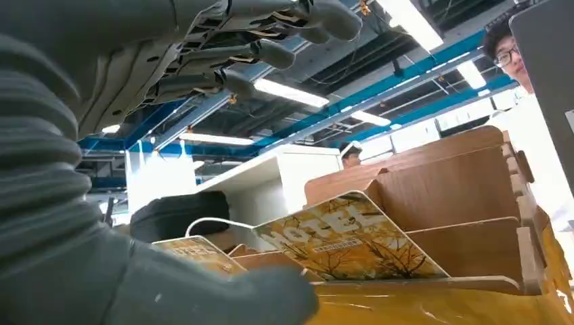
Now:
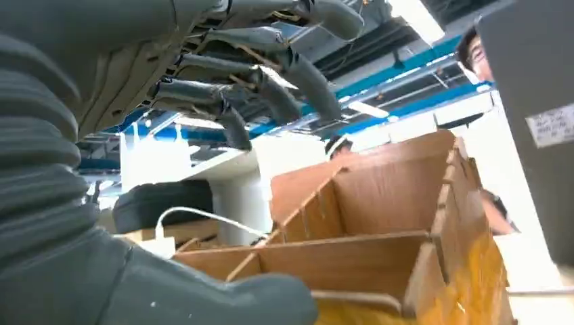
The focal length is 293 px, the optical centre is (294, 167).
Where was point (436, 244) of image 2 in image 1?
[530, 227]
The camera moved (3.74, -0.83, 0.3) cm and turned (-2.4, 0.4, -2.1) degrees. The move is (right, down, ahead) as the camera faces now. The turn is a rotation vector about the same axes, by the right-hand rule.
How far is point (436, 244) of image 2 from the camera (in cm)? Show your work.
Match in image 1: (530, 227)
Lens distortion: small
With the camera's turn undone = (530, 227) rotated by (2.4, -0.4, 2.1) degrees = (523, 222)
Parallax in x = 523 - 436 = 87 px
Pixels from centre = 523 - 294 = 229 px
Depth = (focal length · move right - pixels from centre · move ahead) / parallax = (293 · 3.74 - 229 · 0.3) / 87 = (1095.82 - 68.7) / 87 = 1027.12 / 87 = 11.8 cm
